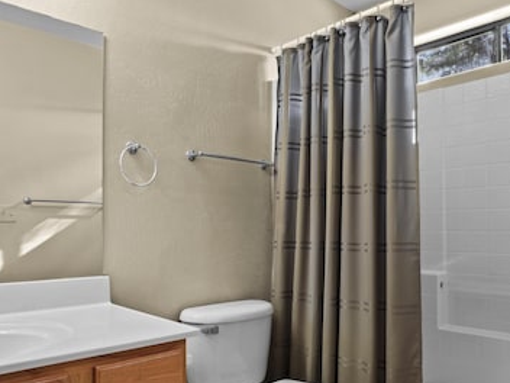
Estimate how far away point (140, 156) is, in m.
1.785
